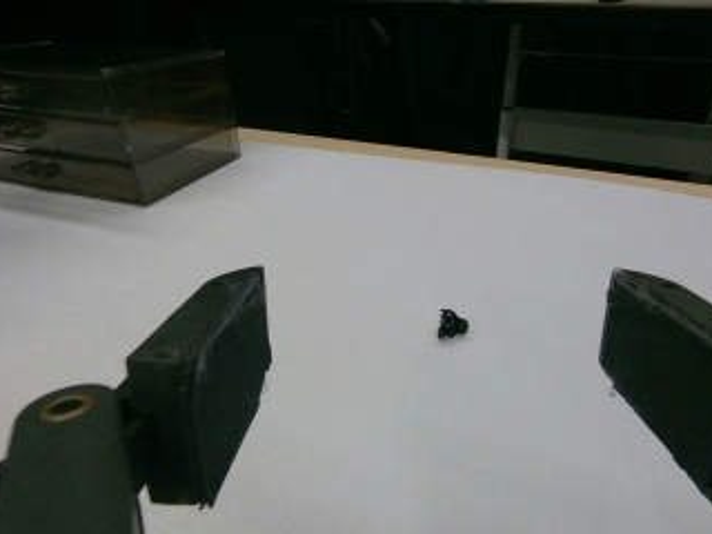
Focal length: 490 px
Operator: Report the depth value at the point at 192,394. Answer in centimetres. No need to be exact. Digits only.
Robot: 7
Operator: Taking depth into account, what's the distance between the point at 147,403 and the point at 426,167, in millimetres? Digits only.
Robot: 407
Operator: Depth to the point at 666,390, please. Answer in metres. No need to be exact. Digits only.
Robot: 0.08
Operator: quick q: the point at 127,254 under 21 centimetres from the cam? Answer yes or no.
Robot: no
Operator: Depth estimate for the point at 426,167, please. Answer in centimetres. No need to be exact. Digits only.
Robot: 45
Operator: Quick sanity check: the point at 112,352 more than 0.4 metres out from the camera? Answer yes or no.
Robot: no
